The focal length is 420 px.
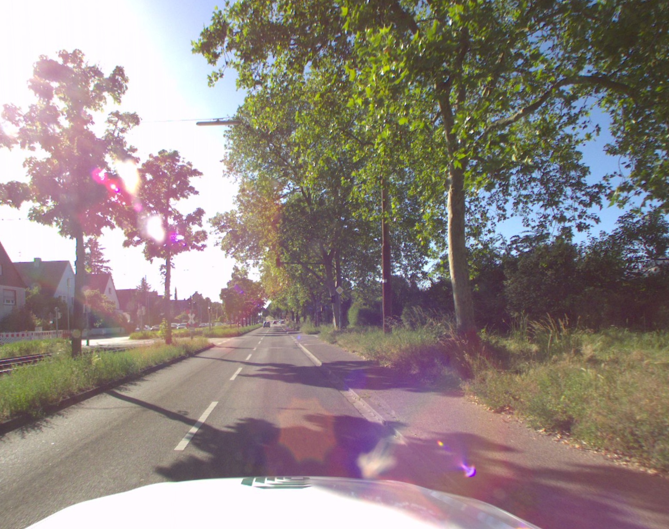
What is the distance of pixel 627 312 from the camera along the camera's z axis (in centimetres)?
1480

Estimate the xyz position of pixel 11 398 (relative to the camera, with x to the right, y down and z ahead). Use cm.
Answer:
(-512, 206, 575)

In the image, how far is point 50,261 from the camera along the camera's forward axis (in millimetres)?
56522

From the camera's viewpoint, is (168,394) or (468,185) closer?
(468,185)

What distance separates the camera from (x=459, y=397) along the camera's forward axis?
7.42 meters

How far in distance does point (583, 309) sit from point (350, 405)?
11.3 m

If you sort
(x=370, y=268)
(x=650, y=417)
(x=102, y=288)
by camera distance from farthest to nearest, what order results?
(x=102, y=288)
(x=370, y=268)
(x=650, y=417)

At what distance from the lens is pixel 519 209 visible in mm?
15959

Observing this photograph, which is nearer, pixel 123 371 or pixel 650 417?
pixel 650 417

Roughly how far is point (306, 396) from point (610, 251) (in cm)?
1419

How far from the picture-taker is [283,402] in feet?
24.4

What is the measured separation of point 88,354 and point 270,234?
17232mm

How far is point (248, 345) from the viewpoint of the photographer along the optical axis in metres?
25.4

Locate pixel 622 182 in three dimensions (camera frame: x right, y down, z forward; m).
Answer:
(4.36, -1.18, 7.50)

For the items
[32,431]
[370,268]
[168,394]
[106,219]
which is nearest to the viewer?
[32,431]

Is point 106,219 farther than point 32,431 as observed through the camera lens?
Yes

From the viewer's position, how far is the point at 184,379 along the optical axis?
10.4 meters

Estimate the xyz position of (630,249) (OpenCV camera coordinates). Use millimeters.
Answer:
(10045, -361, 16567)

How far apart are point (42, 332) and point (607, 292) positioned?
4276cm

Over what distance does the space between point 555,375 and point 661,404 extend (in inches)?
51.1

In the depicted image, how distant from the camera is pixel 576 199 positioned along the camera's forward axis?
47.1 feet

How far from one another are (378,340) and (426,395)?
6.43m

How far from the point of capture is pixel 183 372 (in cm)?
1172
